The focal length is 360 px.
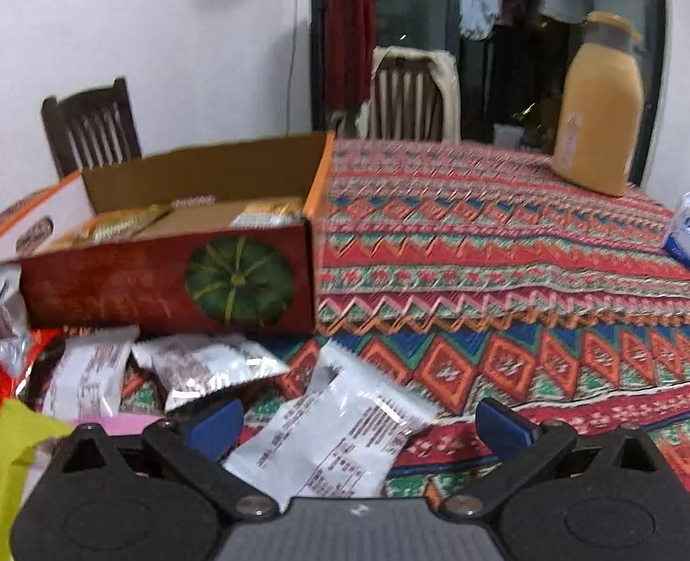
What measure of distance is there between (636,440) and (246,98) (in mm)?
1967

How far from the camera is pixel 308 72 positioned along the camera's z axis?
1612 millimetres

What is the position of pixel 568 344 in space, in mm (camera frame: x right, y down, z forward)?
(138, 37, 188)

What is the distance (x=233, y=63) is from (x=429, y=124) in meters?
1.03

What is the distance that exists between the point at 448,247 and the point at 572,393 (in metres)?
0.16

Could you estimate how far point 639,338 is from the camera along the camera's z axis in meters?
0.19

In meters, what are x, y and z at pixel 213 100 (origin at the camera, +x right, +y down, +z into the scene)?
(-0.693, -0.960, 1.623)

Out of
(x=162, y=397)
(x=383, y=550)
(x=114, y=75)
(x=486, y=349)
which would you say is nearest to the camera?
(x=383, y=550)

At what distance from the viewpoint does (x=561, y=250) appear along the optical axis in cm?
28.3

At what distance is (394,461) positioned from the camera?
12.3cm

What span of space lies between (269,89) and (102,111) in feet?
3.23

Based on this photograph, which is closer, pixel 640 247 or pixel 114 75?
pixel 640 247

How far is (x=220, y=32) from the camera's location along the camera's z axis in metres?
1.43

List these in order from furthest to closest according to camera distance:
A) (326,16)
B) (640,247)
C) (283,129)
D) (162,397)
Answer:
(283,129), (326,16), (640,247), (162,397)

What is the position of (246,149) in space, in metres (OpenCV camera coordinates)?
(-0.102, -0.138, 0.346)

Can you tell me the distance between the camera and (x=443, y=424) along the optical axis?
15.0cm

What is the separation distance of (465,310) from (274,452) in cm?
14.6

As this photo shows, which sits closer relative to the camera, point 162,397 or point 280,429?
point 280,429

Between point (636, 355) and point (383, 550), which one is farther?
point (636, 355)

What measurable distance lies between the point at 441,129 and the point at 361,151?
1111mm

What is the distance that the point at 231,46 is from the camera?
1482 mm

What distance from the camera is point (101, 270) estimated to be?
16.7 cm

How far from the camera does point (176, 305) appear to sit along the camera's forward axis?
183 mm
